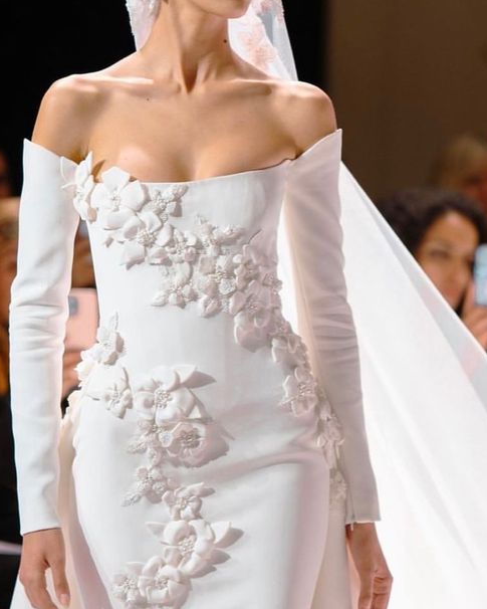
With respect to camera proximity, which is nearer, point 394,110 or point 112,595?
point 112,595

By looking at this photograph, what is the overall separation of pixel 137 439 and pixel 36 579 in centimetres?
24

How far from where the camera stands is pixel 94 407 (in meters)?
4.58

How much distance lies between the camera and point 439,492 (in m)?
5.46

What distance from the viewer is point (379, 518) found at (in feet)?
15.5

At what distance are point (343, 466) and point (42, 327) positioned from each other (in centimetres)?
49

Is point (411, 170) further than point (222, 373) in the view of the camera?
Yes

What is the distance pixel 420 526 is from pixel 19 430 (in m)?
1.11

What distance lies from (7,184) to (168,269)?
15.6 ft

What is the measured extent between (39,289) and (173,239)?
0.21 m

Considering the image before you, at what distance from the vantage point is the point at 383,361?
5.49 meters

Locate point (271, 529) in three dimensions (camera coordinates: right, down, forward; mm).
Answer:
(39, 308, 4443)

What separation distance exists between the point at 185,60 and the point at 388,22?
761 cm

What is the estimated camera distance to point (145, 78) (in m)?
4.74

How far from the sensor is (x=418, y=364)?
5.51m

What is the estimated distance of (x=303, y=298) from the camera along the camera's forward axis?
4.81 meters

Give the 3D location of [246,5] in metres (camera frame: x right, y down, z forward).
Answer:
(0.00, -0.43, 4.65)

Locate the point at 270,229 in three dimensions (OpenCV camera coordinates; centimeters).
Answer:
(4, -11, 464)

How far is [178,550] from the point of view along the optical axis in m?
4.47

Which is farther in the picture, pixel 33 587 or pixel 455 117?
pixel 455 117

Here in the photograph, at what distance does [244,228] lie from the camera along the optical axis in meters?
4.56
